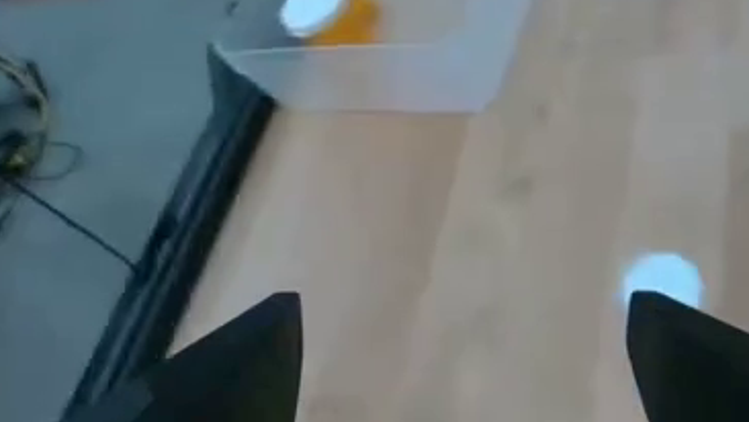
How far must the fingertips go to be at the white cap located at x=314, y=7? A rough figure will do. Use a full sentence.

Measured at the fingertips, my distance to the white cap located at x=314, y=7 is 0.33 m.

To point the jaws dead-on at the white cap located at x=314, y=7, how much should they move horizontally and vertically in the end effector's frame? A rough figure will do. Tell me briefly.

Go 0.07 m left and 0.03 m up.

